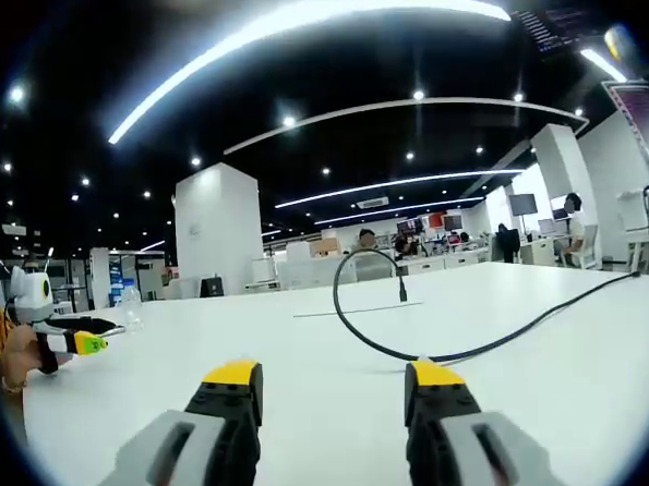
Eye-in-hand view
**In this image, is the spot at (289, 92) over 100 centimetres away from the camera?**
yep

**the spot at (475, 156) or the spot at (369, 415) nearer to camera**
spot at (369, 415)

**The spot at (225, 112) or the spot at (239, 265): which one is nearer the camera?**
spot at (225, 112)

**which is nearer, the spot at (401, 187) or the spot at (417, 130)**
spot at (417, 130)

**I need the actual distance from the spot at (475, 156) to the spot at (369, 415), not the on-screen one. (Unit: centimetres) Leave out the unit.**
545

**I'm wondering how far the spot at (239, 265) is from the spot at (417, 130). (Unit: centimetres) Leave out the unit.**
348

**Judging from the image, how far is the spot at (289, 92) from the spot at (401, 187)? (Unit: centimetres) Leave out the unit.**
352

